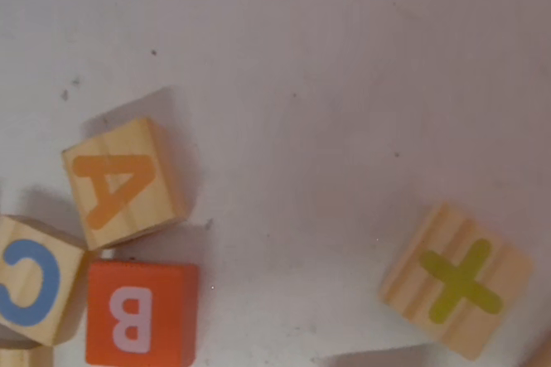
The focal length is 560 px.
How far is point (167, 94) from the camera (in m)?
0.18
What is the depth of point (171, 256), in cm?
18.0
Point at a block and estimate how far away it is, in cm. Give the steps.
Location: (458, 277)
Opposite edges: (421, 330), (490, 231)
Apparent size = √((490 − 421)² + (330 − 231)²) = 121 px
True size ≈ 3.1 cm
Depth = focal length × true size / apparent size = 560 × 3.1 / 121 = 14.3 cm
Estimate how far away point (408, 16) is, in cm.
16.7
